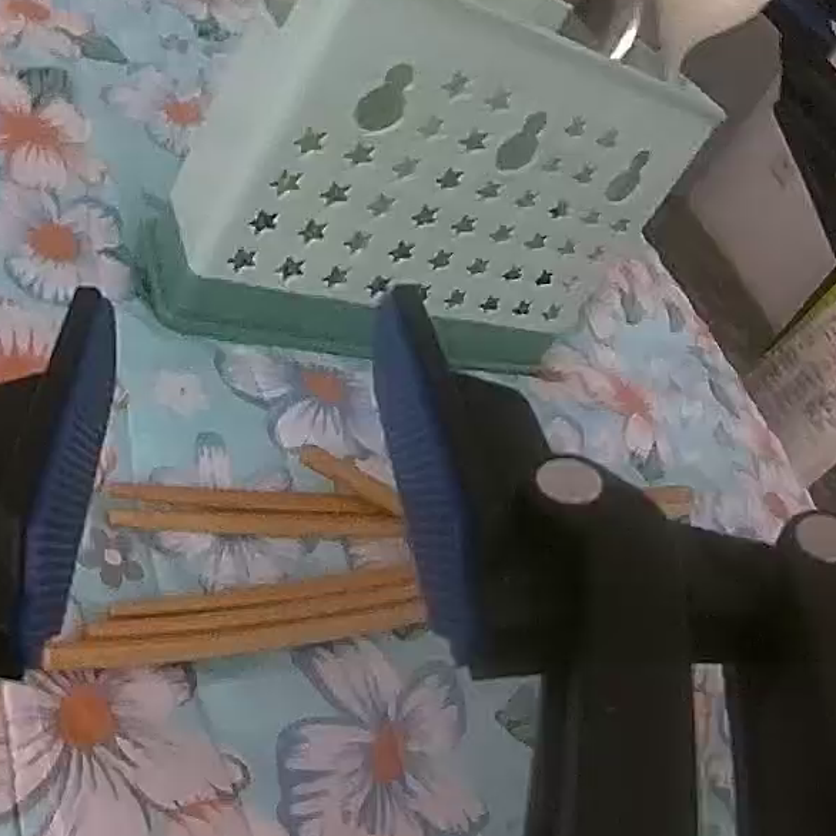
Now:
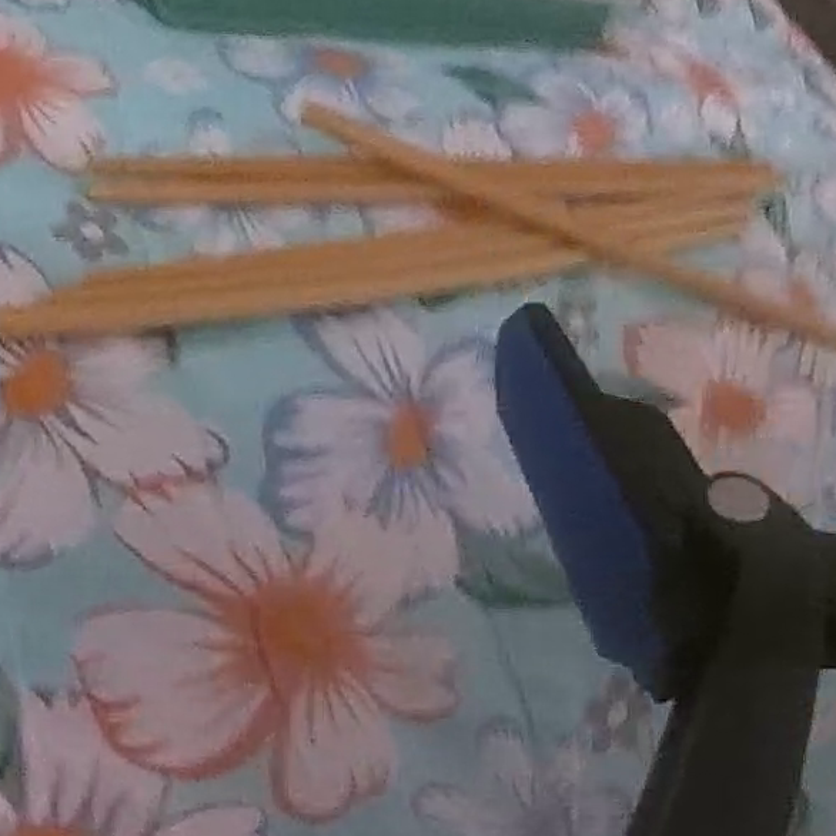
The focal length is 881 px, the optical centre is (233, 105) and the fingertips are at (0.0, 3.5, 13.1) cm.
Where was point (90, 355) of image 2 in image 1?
[125, 688]
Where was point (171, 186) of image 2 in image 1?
[181, 514]
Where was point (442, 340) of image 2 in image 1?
[412, 668]
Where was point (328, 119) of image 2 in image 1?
[321, 459]
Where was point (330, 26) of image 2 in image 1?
[310, 341]
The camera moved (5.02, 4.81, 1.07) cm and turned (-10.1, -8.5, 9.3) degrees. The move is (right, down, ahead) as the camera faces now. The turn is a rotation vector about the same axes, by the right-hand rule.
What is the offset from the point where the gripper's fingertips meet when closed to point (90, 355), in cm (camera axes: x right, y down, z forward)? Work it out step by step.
Same point in image 1: (125, 688)
Lens distortion: significant, but it mostly cancels in the depth
Corrected for the turn = (125, 688) rotated by (10.1, 8.5, -9.3) degrees = (335, 485)
Disparity in x = 335 - 90 = 245 px
Pixels from centre = 335 - 233 = 102 px
Depth = (focal length × move right - pixels from centre × move ahead) / disparity = (881 × 5.02 - 102 × 1.07) / 245 = (4422.62 - 109.14) / 245 = 4313.48 / 245 = 17.6 cm
Right of the camera ≈ -3.0 cm
Down from the camera ≈ 5.2 cm
Offset = (right, down, depth) - fingertips = (-3.0, 5.2, 17.6) - (0.0, 3.5, 13.1) = (-3.0, 1.7, 4.5) cm
Would closing now pinch that exact spot? no
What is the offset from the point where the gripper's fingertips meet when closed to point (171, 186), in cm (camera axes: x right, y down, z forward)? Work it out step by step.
Same point in image 1: (181, 514)
Lens distortion: significant, but it mostly cancels in the depth
Corrected for the turn = (181, 514) rotated by (10.1, 8.5, -9.3) degrees = (362, 333)
Disparity in x = 362 - 171 = 191 px
Pixels from centre = 362 - 233 = 129 px
Depth = (focal length × move right - pixels from centre × move ahead) / disparity = (881 × 5.02 - 129 × 1.07) / 191 = (4422.62 - 138.03) / 191 = 4284.59 / 191 = 22.4 cm
Right of the camera = (x - centre x) × depth / focal length = (171 - 233) × 22.4 / 881 = -1.6 cm
Down from the camera = (y - centre y) × depth / focal length = (186 - 105) × 22.4 / 881 = 2.1 cm
Offset = (right, down, depth) - fingertips = (-1.6, 2.1, 22.4) - (0.0, 3.5, 13.1) = (-1.6, -1.4, 9.3) cm
Would closing now pinch that exact spot? no
